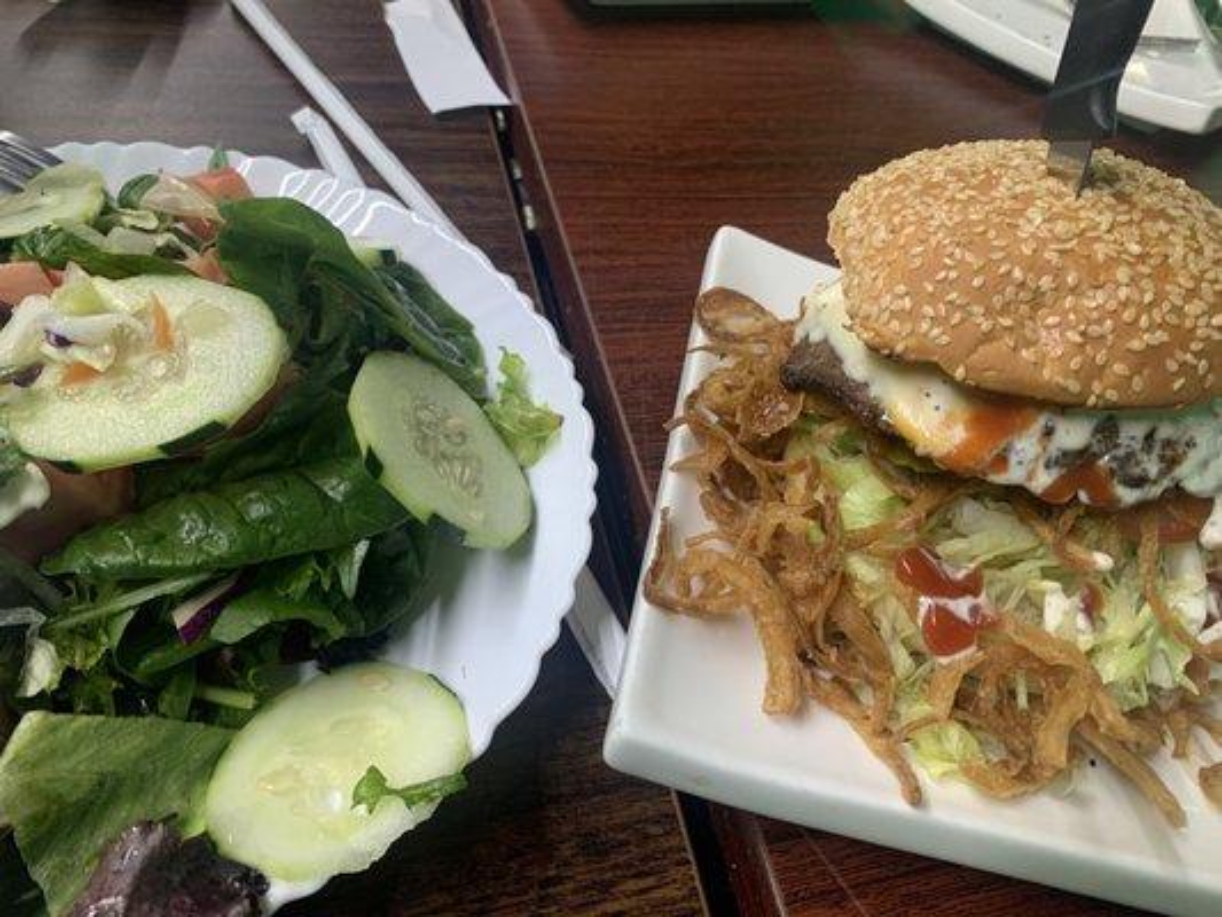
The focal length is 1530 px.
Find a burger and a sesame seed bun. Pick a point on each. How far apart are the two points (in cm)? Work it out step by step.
Burger: at (975, 473), depth ≈ 38.4 cm
Sesame seed bun: at (1037, 273), depth ≈ 37.0 cm
Difference in the image plane ≈ 5.0 cm
Depth difference = 38.4 − 37.0 = 1.4 cm
Straight-line distance = √(difference in the image plane² + depth difference²) = √(5.0² + 1.4²) = 5.2 cm
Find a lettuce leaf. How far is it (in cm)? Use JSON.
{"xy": [237, 523], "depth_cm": 35.1}
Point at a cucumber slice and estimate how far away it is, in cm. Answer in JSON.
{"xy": [326, 766], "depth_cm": 32.8}
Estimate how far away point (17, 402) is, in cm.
34.8
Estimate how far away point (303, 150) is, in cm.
52.5
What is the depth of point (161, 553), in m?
0.35
